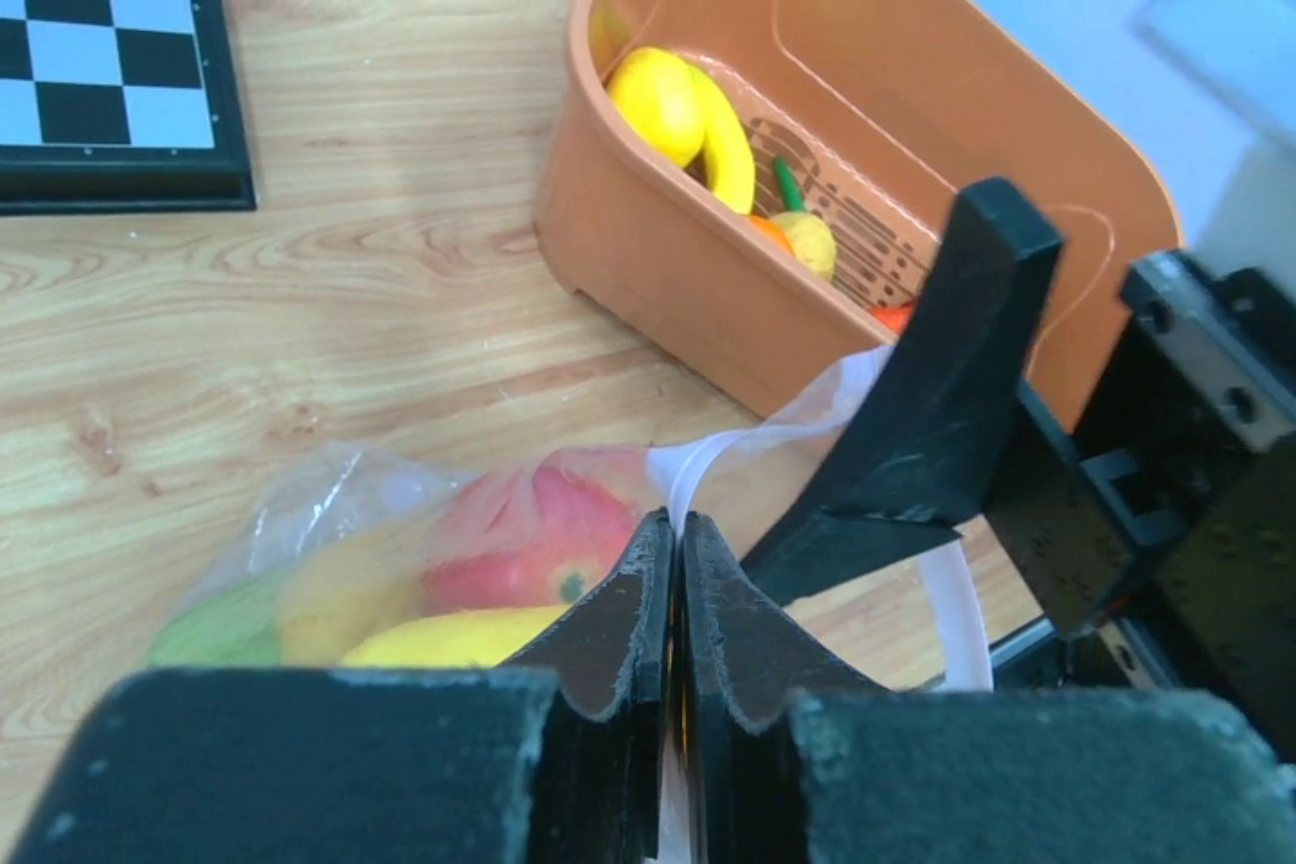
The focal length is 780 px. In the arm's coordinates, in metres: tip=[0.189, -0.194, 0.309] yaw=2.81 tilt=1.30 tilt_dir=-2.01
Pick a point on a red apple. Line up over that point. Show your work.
Red apple: at (535, 571)
Going straight down, the gripper lands at: (458, 671)
Gap right in the picture ≈ -0.005 m, ignoring height (the point only appears right of the landing spot because of the viewpoint)
Gap up in the picture ≈ 0.013 m
Picture right, in the arm's axes = (cos(yaw), sin(yaw)) = (cos(2.81), sin(2.81)) = (-0.946, 0.326)
Picture up, in the arm's axes = (-sin(yaw), cos(yaw)) = (-0.326, -0.946)
Move = gap right × picture right + gap up × picture up = -0.005 × (-0.946, 0.326) + 0.013 × (-0.326, -0.946) = (0.000, -0.014) m
Goal = tip + move = (0.189, -0.194) + (0.000, -0.014) = (0.189, -0.208) m
Length of the move = √(0.000² + (-0.014)²) = 0.014 m
Already lined up (within 0.02 m)? 0.014 < 0.02, so yes
